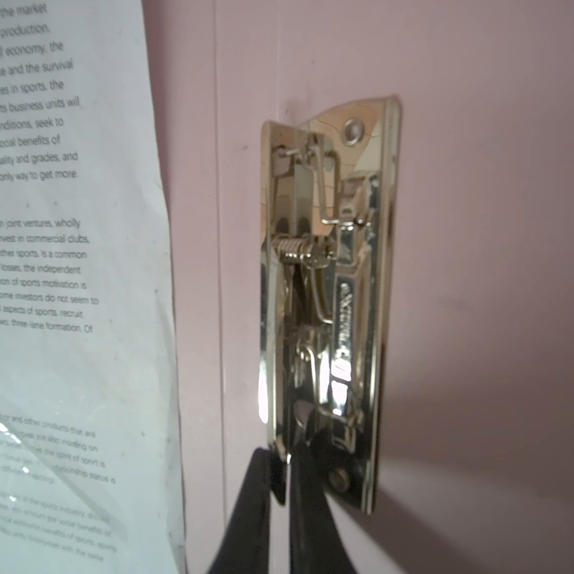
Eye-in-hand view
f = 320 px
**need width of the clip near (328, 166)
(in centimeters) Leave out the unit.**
3

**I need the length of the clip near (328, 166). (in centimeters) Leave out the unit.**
8

